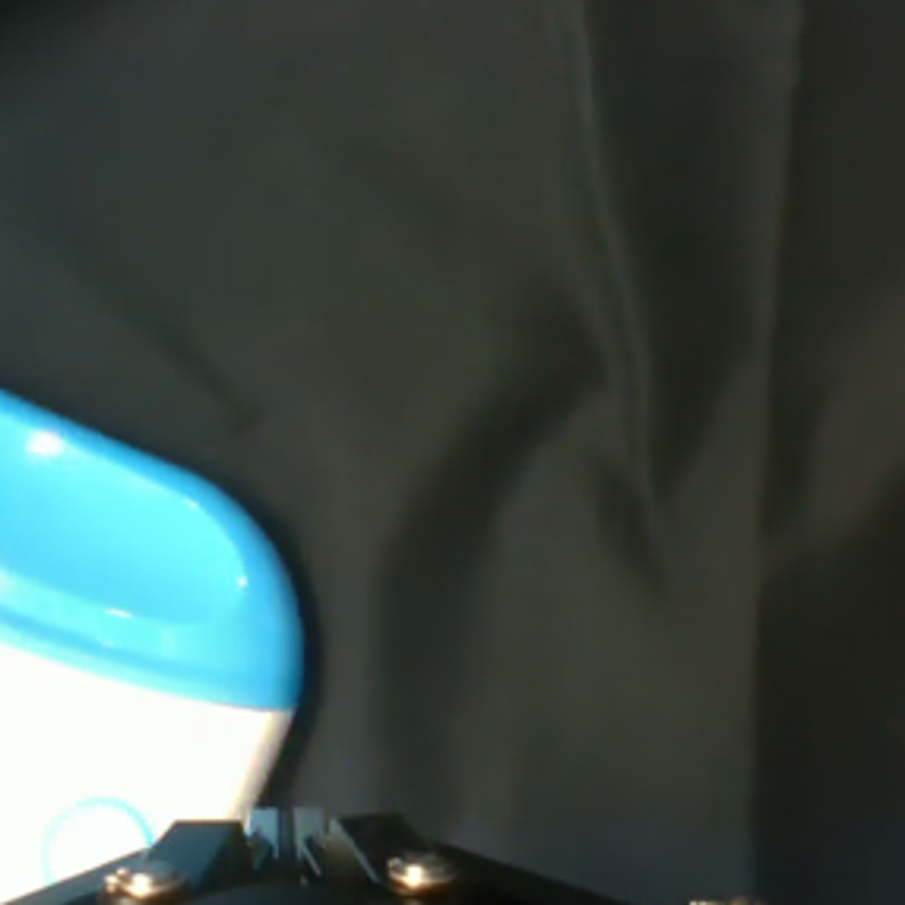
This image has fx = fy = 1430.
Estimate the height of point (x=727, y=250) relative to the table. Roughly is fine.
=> approximately 0 in
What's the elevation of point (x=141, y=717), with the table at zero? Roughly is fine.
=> approximately 1 in
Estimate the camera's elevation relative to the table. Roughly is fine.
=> approximately 14 in
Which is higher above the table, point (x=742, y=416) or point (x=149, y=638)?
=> point (x=149, y=638)
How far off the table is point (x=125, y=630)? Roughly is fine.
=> approximately 1 in
